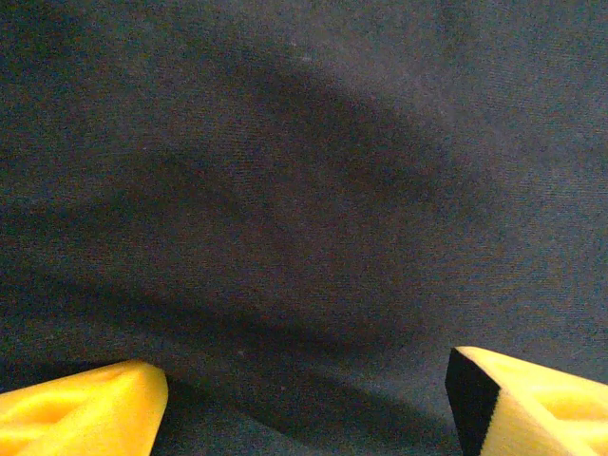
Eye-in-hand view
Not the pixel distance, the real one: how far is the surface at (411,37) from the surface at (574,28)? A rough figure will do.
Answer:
Roughly 6 centimetres.
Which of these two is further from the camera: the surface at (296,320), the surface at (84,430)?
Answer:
The surface at (296,320).
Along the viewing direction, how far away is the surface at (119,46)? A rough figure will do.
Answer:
Roughly 9 centimetres.
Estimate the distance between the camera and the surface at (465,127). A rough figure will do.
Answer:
Roughly 11 centimetres.
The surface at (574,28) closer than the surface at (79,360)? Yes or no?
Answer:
No.
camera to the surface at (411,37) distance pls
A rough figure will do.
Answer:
Roughly 10 centimetres.
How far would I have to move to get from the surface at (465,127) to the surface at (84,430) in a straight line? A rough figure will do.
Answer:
Roughly 12 centimetres.
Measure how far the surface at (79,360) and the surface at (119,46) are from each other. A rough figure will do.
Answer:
Roughly 7 centimetres.
